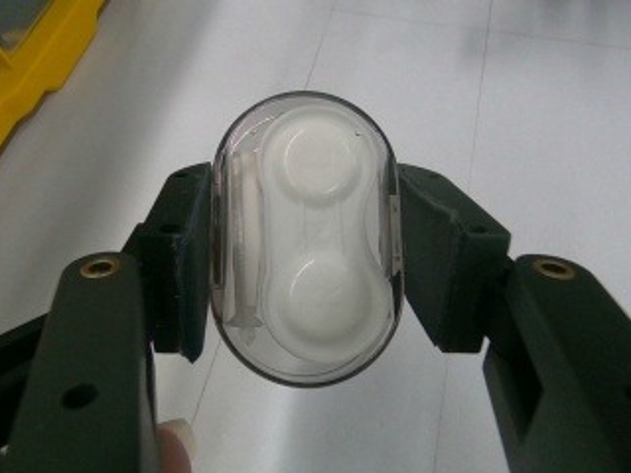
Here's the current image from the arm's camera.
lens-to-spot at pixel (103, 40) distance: 25.6 centimeters
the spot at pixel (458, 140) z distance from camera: 22.4 centimeters
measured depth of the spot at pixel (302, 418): 16.6 centimeters
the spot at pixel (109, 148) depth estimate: 22.0 centimeters
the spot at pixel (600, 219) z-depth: 20.6 centimeters
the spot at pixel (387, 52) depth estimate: 25.1 centimeters
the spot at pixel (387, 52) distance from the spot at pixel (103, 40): 17.5 centimeters
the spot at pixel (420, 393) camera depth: 17.1 centimeters
